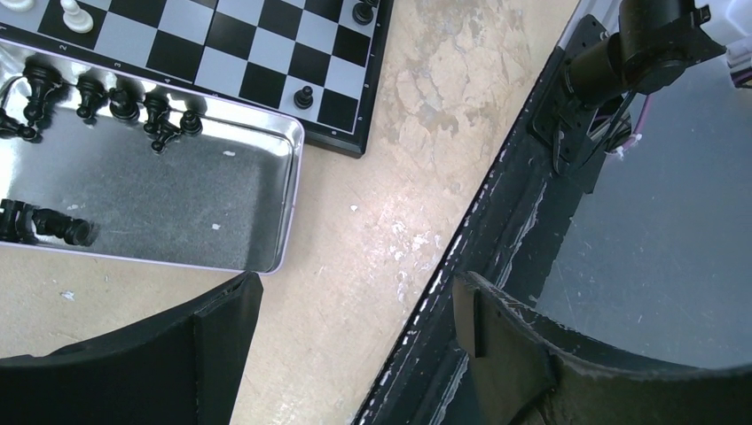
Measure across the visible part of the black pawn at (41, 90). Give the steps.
True span ≈ 3.2 cm
Opposite edges: (41, 66), (43, 117)
Apparent span = √((43 − 41)² + (117 − 66)²) = 51 px
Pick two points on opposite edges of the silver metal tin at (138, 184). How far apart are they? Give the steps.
True span ≈ 12.1 cm
Opposite edges: (128, 257), (153, 82)
Apparent span = √((153 − 128)² + (257 − 82)²) = 177 px
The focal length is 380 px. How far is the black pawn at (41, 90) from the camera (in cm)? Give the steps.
Depth = focal length × true span ÷ apparent span = 380 × 3.2 ÷ 51 = 23.8 cm
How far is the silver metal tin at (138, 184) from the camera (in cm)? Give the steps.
Depth = focal length × true span ÷ apparent span = 380 × 12.1 ÷ 177 = 26.0 cm
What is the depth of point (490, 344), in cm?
11.1
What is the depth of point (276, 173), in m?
0.31
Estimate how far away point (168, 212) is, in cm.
27.7
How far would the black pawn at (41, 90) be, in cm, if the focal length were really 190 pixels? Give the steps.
Depth = focal length × true span ÷ apparent span = 190 × 3.2 ÷ 51 = 11.9 cm
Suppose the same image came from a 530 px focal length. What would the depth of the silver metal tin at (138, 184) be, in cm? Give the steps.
Depth = focal length × true span ÷ apparent span = 530 × 12.1 ÷ 177 = 36.2 cm
